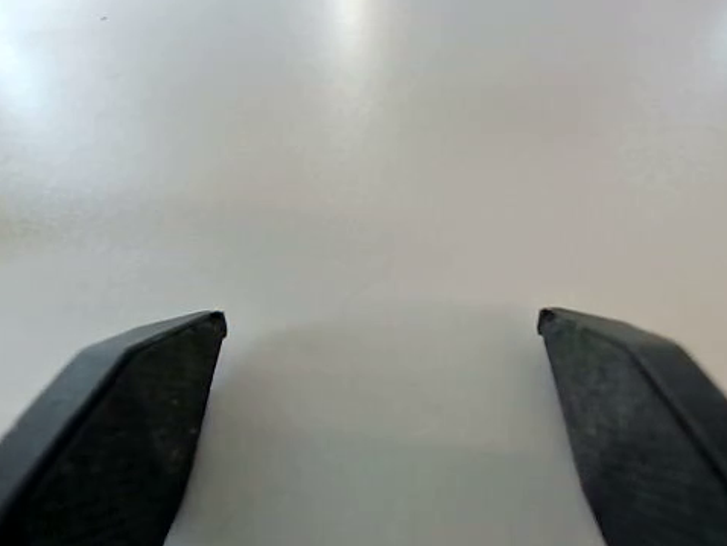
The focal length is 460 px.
further back: the point at (244, 364) or the point at (40, 192): The point at (40, 192).
the point at (600, 487) ↔ the point at (40, 192) distance: 159 millimeters.
distance camera to the point at (420, 484): 84 millimeters.
Euclidean the point at (242, 496)–the point at (420, 484): 33 millimeters.
the point at (242, 496) observed depth: 85 millimeters.
